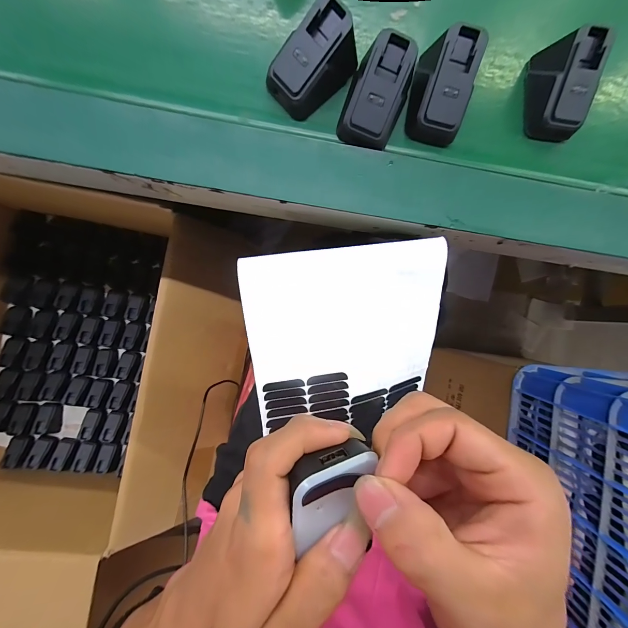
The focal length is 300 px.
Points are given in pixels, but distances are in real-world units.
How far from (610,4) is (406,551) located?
163.9 cm

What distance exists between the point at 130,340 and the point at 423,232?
26.76 inches

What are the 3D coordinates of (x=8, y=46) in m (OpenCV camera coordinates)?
(-1.080, -0.943, 1.043)

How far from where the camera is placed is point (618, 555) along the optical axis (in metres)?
0.399

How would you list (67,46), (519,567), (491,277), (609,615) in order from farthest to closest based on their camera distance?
(67,46) > (491,277) > (609,615) > (519,567)

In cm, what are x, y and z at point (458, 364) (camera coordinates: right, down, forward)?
(38.9, 13.6, 79.7)

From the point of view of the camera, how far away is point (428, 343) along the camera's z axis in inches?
10.84

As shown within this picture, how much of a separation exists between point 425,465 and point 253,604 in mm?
101

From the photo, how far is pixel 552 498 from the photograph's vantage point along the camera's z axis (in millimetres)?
115

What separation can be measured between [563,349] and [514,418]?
71.3 centimetres

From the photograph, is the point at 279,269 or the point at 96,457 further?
the point at 96,457

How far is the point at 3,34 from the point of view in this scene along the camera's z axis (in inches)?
40.47

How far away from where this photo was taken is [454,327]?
1148 millimetres

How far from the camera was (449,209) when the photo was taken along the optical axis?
243mm

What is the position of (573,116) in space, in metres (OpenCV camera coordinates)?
(0.207, -0.158, 0.235)

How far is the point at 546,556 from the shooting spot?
0.110 m

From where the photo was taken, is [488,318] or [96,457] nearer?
[96,457]

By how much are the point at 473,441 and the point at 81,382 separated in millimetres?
808

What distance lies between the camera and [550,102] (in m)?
0.232

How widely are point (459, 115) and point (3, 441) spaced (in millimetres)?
991

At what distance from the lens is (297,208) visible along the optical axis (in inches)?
10.53

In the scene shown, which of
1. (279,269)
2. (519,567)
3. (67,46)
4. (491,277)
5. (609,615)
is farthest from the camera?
(67,46)

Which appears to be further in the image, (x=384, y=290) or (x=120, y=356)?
(x=120, y=356)
